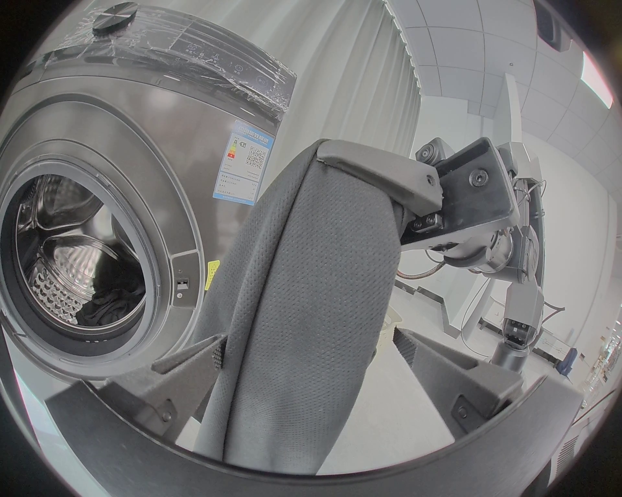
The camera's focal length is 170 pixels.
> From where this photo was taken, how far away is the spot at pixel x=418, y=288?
Maybe 82.0 in.
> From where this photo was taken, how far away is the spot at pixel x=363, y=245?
Maybe 2.7 in.
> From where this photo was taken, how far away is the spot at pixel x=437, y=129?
Maybe 64.9 in.
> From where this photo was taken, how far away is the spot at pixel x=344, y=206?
Maybe 2.8 in.
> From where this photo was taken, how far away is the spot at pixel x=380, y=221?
Maybe 2.7 in.
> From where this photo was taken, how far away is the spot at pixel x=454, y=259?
Maybe 4.3 in.
